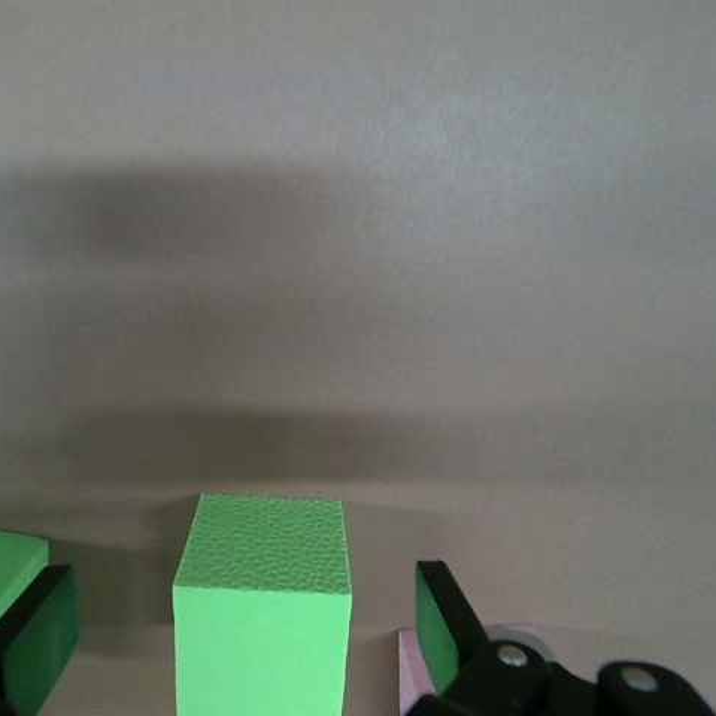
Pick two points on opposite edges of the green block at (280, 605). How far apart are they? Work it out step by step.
Physical size ≈ 6.0 cm
Edges: (175, 605), (351, 605)
Size in pixels = 351 - 175 = 176 px
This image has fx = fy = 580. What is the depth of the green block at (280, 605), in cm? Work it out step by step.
Distance from the camera = focal length · physical size / size in pixels = 580 · 6.0 / 176 = 19.8 cm
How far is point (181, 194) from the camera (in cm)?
21.1
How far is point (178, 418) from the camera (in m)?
0.237
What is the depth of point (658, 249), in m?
0.211
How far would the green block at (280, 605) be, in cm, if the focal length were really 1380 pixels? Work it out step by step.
Distance from the camera = focal length · physical size / size in pixels = 1380 · 6.0 / 176 = 47.0 cm
